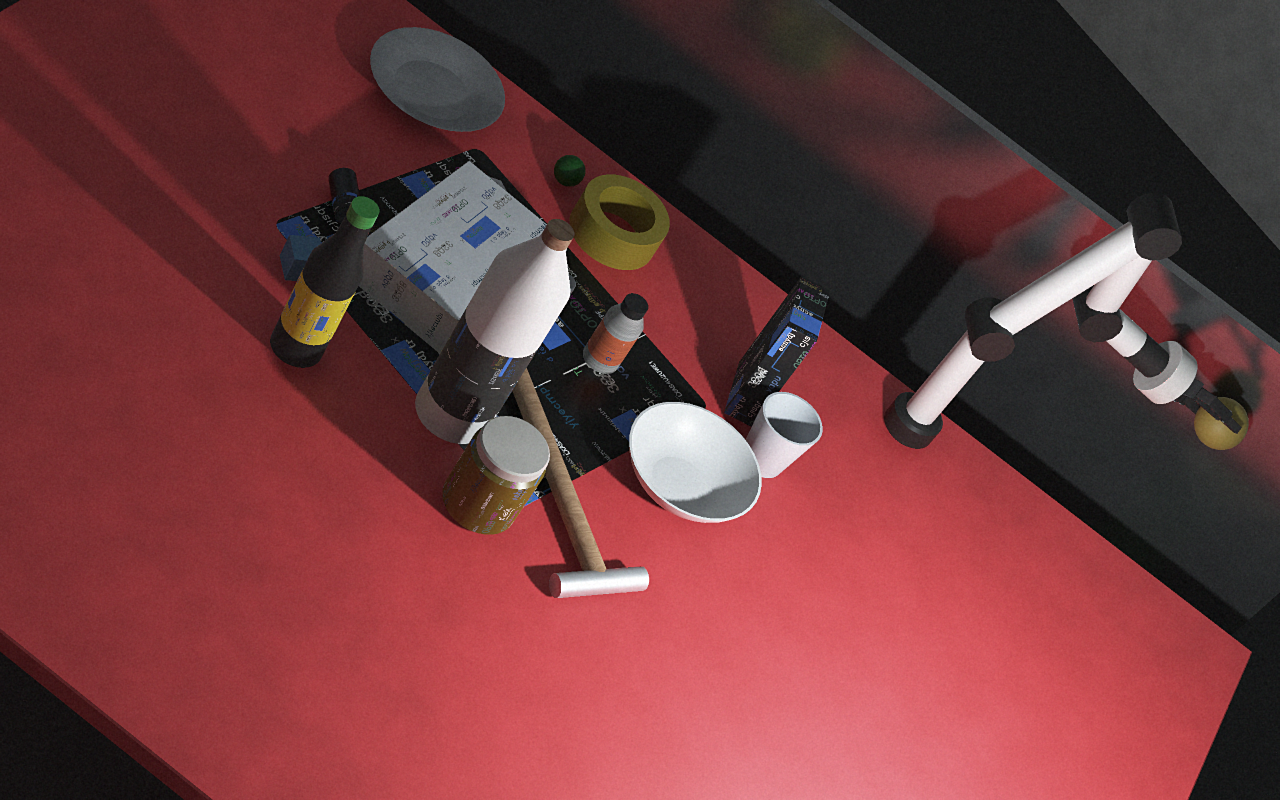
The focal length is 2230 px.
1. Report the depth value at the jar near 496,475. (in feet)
7.6 ft.
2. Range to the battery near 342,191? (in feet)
8.5 ft.
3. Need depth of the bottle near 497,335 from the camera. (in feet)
7.6 ft.
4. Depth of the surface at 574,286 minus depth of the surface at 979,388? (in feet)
-1.4 ft.
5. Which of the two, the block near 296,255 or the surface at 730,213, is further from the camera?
The surface at 730,213.
